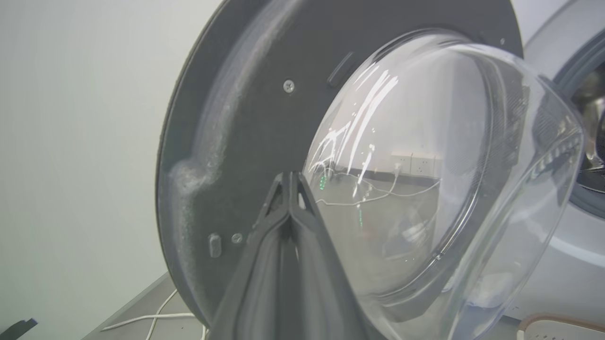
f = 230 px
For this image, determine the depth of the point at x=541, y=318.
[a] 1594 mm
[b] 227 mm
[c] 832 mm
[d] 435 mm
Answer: [d] 435 mm
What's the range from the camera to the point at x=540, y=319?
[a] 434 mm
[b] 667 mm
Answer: [a] 434 mm
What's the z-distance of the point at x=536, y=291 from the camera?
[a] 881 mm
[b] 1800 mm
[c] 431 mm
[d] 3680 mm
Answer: [c] 431 mm
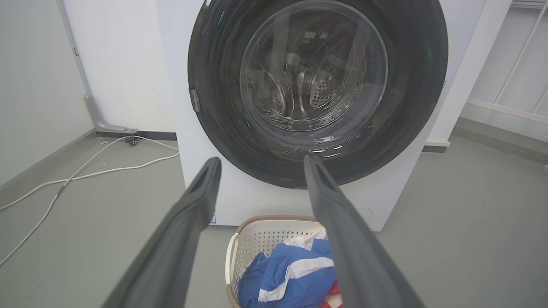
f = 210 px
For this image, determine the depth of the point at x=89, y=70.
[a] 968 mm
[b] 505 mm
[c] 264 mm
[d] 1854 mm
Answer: [a] 968 mm
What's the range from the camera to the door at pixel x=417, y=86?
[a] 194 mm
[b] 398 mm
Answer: [b] 398 mm
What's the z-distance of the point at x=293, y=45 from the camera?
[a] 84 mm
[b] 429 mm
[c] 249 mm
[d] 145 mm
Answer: [b] 429 mm
